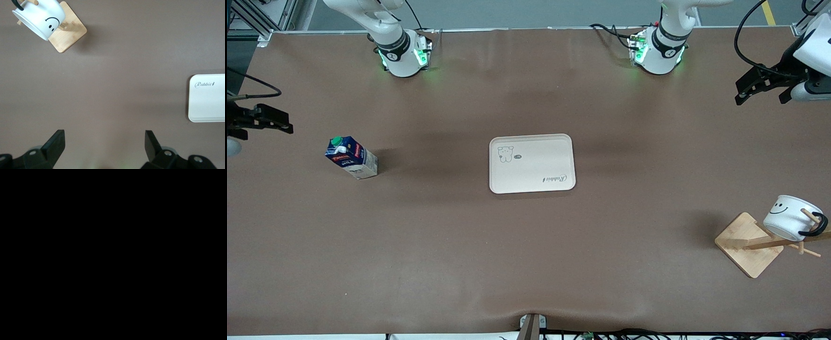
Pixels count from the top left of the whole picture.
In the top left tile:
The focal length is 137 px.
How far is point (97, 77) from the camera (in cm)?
62.3
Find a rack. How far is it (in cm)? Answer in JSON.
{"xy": [68, 33], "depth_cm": 59.2}
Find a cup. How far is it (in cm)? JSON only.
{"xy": [39, 17], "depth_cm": 31.6}
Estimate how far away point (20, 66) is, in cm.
62.6
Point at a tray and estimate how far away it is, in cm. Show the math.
Position in the image: (207, 102)
Endpoints: (206, 74), (206, 121)
Span in pixels = 121 - 74 = 47 px
Physical span ≈ 22.1 cm
Depth = focal length * physical span / span in pixels = 137 * 22.1 / 47 = 64.4 cm
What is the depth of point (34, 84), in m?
0.64
